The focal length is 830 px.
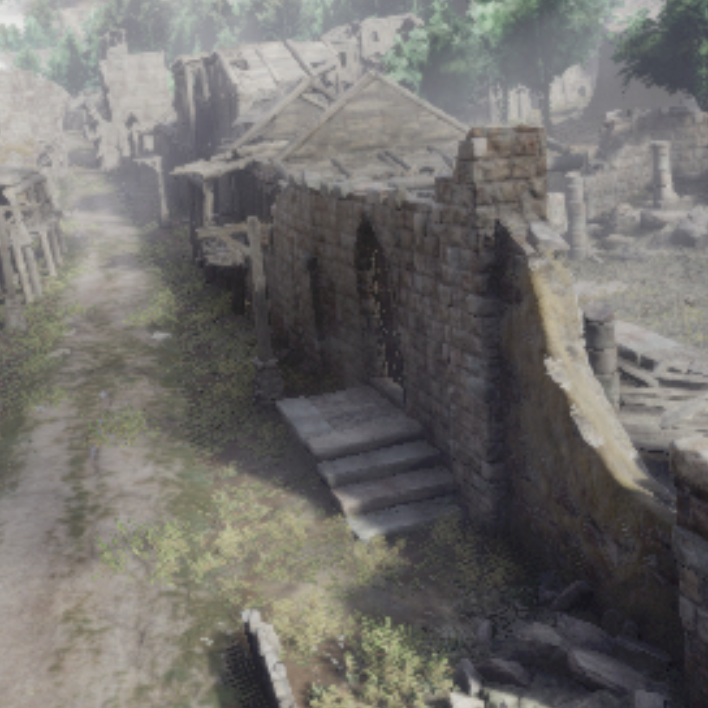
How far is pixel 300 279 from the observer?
22825 millimetres

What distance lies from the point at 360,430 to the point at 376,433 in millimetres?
366

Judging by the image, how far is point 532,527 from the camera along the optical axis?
1447 cm

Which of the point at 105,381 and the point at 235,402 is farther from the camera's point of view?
the point at 105,381

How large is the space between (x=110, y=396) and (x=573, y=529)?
13.3m

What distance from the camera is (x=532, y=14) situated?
42.1 metres

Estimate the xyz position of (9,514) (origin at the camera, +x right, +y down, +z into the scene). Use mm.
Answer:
(-6866, 3133, 16243)

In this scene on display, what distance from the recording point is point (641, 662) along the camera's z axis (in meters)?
11.7

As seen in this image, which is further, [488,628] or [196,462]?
[196,462]

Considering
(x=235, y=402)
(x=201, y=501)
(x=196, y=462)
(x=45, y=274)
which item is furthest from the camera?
(x=45, y=274)

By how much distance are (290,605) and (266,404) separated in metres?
7.60

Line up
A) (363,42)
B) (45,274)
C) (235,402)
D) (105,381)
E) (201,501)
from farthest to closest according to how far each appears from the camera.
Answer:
(363,42) → (45,274) → (105,381) → (235,402) → (201,501)

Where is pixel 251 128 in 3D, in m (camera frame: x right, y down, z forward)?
(-5.16, -11.24, 39.99)

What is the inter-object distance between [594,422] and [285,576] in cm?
560

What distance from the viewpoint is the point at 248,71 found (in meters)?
48.8

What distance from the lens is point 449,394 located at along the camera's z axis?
1558cm

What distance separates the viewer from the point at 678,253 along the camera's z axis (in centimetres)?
2739

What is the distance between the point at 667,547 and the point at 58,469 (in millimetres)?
12239

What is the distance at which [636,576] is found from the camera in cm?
1202

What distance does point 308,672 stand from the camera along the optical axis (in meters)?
12.5

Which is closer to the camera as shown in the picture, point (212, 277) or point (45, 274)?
point (212, 277)

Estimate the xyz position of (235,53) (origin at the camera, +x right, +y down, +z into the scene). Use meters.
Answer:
(-8.28, -21.04, 55.34)

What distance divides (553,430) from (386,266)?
6647 millimetres
